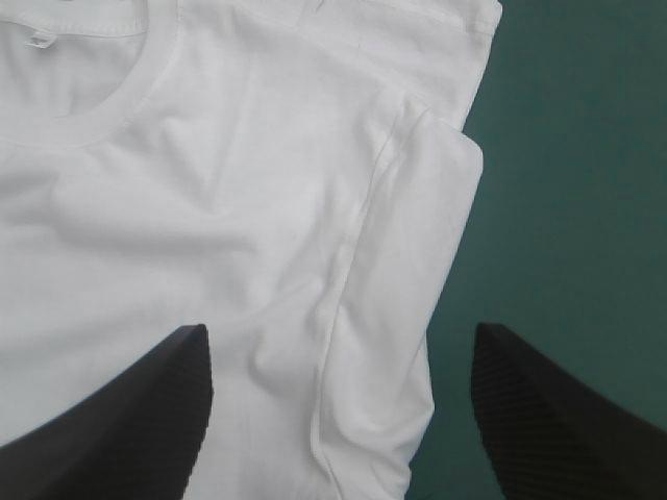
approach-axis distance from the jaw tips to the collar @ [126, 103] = 9.1in
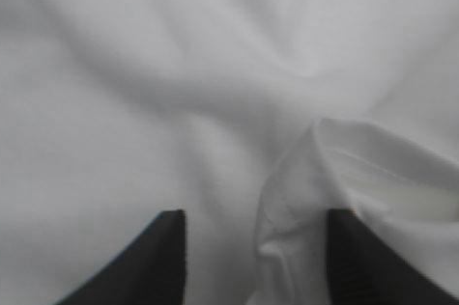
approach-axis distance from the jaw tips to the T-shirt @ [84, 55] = 3.6in
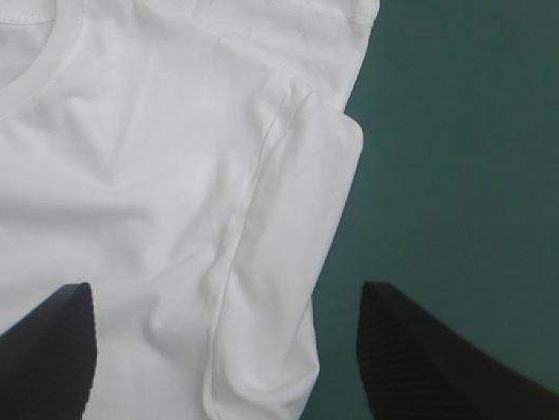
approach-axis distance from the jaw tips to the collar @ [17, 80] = 10.3in
